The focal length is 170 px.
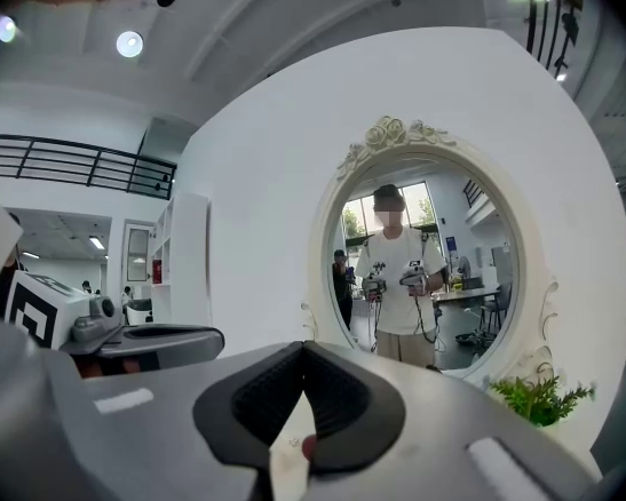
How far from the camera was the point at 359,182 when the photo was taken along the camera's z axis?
0.439m

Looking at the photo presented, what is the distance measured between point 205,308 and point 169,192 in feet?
10.422

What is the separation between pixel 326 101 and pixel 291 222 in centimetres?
47.2

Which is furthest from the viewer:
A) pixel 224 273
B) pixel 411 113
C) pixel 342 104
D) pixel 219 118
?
pixel 219 118

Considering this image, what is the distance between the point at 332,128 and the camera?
488 mm

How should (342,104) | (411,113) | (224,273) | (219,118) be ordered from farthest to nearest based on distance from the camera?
(219,118), (224,273), (342,104), (411,113)

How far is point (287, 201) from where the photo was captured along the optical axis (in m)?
0.588

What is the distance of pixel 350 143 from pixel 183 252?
1.135 metres

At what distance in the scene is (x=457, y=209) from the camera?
12.60 inches

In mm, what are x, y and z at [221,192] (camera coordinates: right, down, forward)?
(-599, -386, 1021)

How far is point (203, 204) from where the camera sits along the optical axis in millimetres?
1138

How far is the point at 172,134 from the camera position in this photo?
293.2 cm

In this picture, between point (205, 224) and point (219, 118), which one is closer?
point (205, 224)

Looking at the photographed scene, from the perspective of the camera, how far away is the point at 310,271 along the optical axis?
1.548 feet

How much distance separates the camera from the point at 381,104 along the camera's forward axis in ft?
1.319

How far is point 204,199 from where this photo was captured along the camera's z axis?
1148 millimetres

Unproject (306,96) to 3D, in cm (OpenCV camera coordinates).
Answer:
(-2.1, -65.2, 59.2)

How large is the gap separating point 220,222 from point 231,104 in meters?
1.210

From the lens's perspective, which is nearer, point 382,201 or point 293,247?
point 382,201

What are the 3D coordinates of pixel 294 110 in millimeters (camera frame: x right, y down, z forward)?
(-71, -603, 623)

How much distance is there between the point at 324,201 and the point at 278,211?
217 mm

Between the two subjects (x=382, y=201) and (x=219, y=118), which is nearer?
(x=382, y=201)

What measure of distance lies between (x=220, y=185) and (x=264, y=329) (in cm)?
97.8
